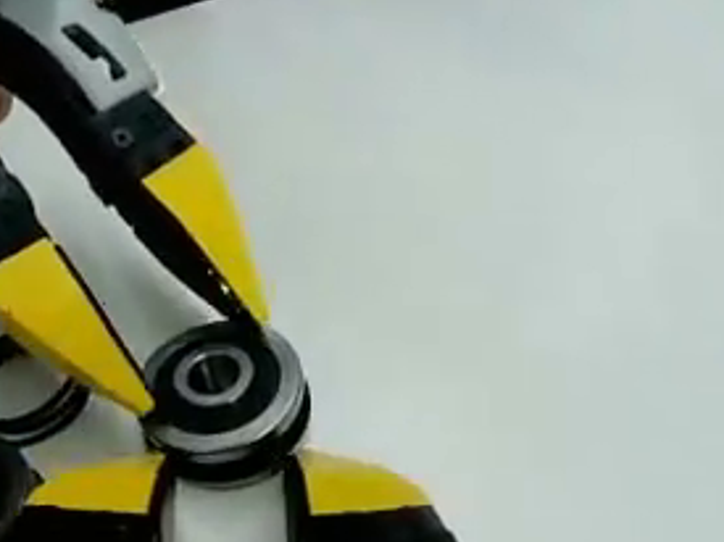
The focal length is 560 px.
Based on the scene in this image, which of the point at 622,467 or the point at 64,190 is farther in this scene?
the point at 64,190

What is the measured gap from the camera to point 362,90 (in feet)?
0.98

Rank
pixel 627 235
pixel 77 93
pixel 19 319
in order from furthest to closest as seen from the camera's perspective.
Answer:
pixel 627 235, pixel 77 93, pixel 19 319

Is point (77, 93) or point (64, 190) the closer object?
point (77, 93)

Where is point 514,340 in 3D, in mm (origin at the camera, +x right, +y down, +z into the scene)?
(45, 21, 157)

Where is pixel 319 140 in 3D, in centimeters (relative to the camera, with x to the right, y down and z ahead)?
(-1.9, -6.0, 25.4)

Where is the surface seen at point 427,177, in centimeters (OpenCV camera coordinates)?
(2.7, -3.7, 22.5)

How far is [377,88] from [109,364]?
0.23 m

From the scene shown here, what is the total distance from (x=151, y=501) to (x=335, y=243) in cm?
12.1

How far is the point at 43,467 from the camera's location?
127 millimetres

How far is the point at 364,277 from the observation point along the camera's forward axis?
18.1 centimetres

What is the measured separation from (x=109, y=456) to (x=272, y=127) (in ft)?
0.62

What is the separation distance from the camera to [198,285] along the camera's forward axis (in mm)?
142

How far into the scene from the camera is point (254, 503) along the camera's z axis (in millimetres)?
122

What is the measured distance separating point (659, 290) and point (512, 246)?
0.180 feet

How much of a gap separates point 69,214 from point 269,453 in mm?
161

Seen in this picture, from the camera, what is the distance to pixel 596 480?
0.12 meters

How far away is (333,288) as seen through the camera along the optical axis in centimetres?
17.9

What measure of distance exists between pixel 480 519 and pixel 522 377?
4.3 centimetres

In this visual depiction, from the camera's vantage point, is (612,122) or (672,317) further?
(612,122)

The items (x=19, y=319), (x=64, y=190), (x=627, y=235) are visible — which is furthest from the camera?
(x=64, y=190)

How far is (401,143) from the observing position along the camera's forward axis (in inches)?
9.76

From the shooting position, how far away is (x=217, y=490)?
0.12 meters
